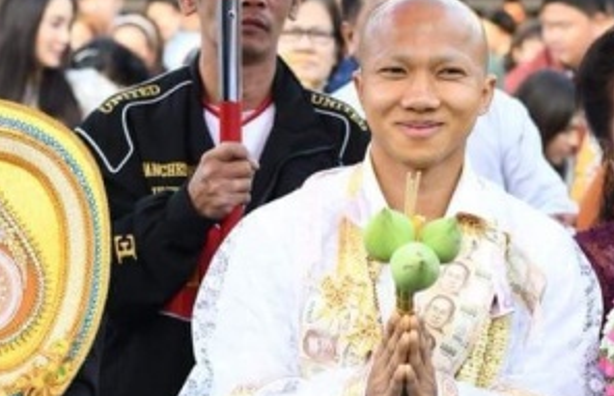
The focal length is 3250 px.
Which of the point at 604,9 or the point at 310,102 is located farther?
the point at 604,9

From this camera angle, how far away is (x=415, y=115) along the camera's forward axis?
17.8 ft

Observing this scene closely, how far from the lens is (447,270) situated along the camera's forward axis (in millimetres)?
5365

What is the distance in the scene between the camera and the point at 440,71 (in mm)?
5461

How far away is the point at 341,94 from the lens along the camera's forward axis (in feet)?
31.1

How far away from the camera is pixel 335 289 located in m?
5.38

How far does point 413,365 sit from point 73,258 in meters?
0.64

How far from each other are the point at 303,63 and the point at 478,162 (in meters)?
2.35

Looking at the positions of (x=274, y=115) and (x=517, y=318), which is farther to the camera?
(x=274, y=115)

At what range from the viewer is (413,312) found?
487 cm

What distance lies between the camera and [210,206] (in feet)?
19.9

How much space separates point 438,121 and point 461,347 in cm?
40

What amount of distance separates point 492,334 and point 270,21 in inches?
62.6

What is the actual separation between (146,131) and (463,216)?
4.37 ft

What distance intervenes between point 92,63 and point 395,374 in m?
9.84

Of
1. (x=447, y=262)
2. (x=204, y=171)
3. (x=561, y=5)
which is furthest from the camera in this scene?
(x=561, y=5)

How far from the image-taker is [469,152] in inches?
359

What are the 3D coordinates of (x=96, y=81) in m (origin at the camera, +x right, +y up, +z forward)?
(-0.84, 0.46, 12.95)

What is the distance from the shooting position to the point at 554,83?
13073 millimetres

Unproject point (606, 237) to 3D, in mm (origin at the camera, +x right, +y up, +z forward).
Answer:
(547, -72, 5919)

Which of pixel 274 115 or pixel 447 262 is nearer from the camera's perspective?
pixel 447 262

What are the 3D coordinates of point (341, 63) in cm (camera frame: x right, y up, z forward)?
(13, 50, 1211)

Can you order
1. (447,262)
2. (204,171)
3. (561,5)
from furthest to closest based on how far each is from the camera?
(561,5) → (204,171) → (447,262)
